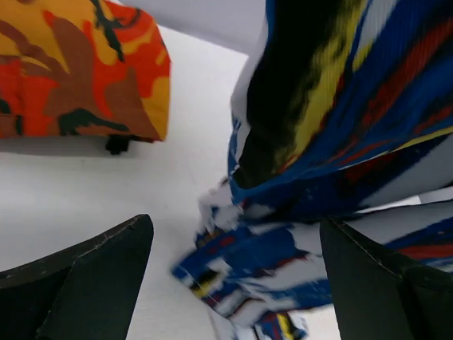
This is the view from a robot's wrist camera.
**The fabric at (84,61) is to the right of the end effector, true? Write 1 for yes and 0 for no.**
0

**How much does the wrist need to advance for the fingertips to be even with the fabric at (84,61), in inches? Digits only.**
10.8

